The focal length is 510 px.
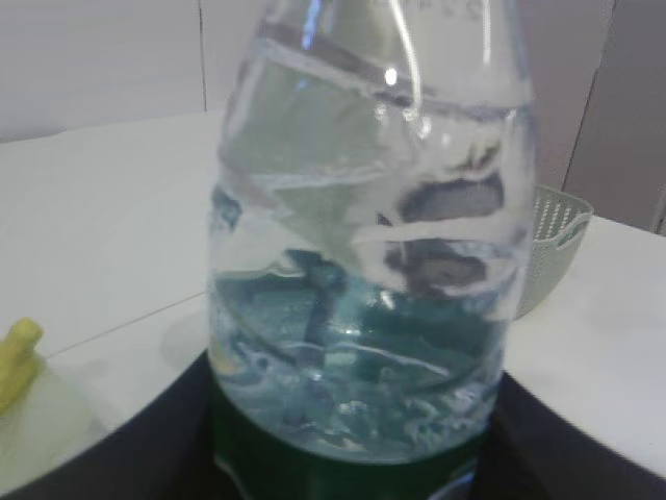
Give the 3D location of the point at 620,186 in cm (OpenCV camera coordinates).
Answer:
(90.7, -14.4, 163.1)

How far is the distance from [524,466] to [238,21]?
43.36 inches

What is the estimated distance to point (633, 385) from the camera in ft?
1.332

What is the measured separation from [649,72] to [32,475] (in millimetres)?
1716

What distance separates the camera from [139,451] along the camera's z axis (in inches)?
2.84

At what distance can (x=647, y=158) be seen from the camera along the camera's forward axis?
155.5cm

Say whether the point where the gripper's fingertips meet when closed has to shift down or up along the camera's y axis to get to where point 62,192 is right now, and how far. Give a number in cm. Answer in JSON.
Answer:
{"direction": "up", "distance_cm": 8.4}

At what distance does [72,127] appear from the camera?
35.84 inches

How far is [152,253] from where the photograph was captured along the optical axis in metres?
0.542

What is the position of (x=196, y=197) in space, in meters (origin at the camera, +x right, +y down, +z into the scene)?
(-0.182, -0.047, 0.680)

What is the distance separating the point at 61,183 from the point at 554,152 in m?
1.485

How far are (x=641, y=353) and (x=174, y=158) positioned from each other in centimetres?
67.0

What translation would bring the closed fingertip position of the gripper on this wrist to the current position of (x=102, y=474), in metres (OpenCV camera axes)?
(-0.032, -0.001, -0.054)

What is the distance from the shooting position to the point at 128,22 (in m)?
0.905

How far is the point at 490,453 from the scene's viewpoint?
0.084 m

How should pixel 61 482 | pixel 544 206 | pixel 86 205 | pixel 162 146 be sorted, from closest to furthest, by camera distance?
pixel 61 482 < pixel 544 206 < pixel 86 205 < pixel 162 146

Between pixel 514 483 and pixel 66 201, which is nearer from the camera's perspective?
pixel 514 483

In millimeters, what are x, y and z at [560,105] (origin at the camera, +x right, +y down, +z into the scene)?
(710, -397, 1615)

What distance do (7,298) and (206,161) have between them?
15.91 inches

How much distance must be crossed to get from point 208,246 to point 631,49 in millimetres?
1470

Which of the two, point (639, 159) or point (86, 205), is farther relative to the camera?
point (639, 159)

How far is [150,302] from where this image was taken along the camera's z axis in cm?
46.2

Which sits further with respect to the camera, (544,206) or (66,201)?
(66,201)

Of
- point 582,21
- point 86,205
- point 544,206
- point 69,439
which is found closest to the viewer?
point 69,439

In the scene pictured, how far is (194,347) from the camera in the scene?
41.2 centimetres

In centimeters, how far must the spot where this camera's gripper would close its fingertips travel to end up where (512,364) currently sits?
34.1

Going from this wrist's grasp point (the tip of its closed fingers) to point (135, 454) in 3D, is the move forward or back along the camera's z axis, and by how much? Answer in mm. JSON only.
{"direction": "back", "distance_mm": 49}
